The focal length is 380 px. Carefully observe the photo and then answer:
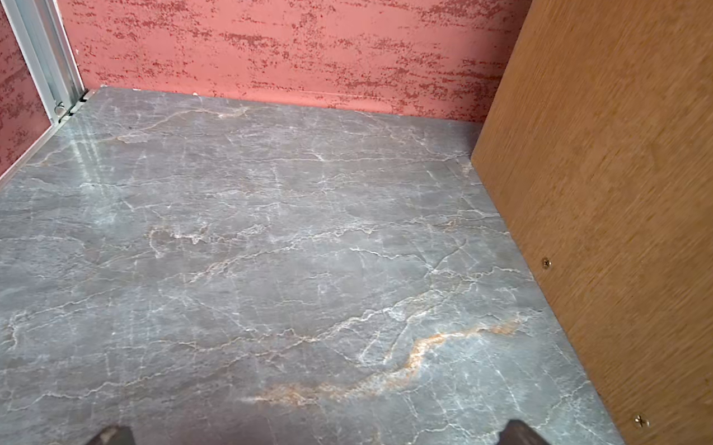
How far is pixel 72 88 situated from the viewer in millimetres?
393

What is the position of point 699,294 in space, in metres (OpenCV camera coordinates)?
(0.144, 0.029, 0.177)

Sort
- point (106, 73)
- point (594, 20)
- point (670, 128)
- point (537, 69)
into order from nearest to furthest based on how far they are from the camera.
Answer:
point (670, 128) < point (594, 20) < point (537, 69) < point (106, 73)

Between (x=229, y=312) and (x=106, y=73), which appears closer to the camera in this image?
(x=229, y=312)

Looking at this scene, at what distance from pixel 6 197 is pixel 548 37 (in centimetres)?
40.9

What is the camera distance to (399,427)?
193 millimetres

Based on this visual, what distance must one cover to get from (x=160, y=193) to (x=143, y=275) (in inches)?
3.14

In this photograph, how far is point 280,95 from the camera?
0.438m

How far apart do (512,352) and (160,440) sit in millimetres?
197

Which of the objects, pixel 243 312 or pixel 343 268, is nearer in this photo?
pixel 243 312

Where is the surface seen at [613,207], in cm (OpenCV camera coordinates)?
(13.7, -0.8, 22.1)

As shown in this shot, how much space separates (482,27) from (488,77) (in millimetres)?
54

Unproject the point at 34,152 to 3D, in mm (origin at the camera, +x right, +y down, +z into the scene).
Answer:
(-280, -57, 297)

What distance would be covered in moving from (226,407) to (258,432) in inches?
0.79

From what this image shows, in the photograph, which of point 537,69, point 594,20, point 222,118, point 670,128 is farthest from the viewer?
point 222,118

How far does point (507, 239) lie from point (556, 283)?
54 millimetres

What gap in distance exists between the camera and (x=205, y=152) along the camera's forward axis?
330mm

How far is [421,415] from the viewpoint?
7.83 inches

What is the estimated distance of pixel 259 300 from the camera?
0.231m

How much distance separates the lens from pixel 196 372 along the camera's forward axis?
0.192 meters

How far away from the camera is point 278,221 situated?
0.283 m

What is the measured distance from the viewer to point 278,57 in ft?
1.347

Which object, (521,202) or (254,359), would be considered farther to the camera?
(521,202)
